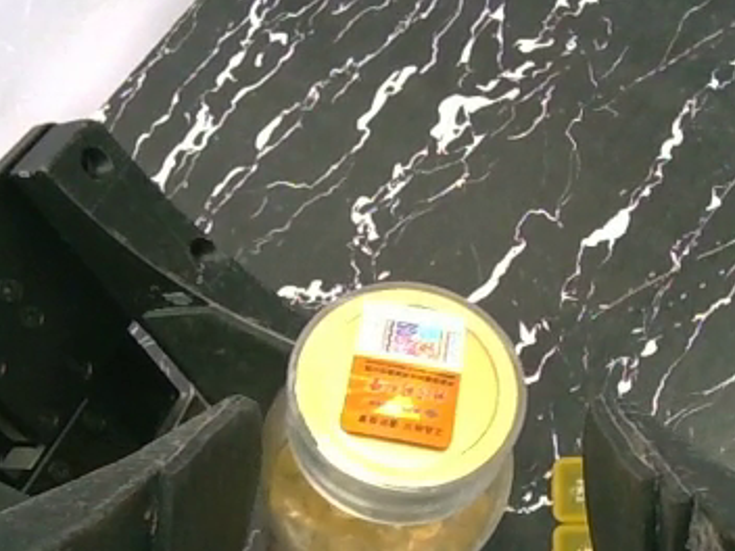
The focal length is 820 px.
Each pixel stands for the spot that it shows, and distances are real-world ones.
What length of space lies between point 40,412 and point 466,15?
1.312ft

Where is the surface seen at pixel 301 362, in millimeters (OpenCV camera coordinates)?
(-10, 14, 135)

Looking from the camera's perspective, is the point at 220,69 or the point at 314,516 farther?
the point at 220,69

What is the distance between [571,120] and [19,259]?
0.332 meters

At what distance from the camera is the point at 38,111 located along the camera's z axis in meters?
0.644

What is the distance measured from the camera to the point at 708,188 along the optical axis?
399 mm

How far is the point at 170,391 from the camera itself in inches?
9.35

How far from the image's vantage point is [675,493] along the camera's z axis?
0.298 feet

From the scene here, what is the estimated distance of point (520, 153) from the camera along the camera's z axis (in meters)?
0.457

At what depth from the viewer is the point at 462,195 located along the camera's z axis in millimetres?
463

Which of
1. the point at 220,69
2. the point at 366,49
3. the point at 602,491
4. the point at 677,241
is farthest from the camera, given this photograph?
the point at 220,69

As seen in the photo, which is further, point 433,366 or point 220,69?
point 220,69

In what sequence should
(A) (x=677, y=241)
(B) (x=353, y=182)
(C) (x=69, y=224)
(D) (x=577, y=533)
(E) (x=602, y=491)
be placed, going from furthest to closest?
(B) (x=353, y=182) → (A) (x=677, y=241) → (D) (x=577, y=533) → (C) (x=69, y=224) → (E) (x=602, y=491)

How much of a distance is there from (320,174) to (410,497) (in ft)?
1.295

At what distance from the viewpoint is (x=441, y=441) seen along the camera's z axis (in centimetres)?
13.2

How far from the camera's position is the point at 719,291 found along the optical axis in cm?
37.6

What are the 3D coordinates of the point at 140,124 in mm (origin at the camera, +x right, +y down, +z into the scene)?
(-158, -106, 607)

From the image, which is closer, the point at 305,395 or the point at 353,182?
the point at 305,395

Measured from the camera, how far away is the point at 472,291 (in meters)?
0.435

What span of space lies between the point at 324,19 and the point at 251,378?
16.03 inches

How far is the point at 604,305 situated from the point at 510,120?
0.131m

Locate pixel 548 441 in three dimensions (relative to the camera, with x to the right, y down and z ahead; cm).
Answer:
(8.6, 7.9, 38.3)

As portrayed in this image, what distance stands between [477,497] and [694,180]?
0.309 metres
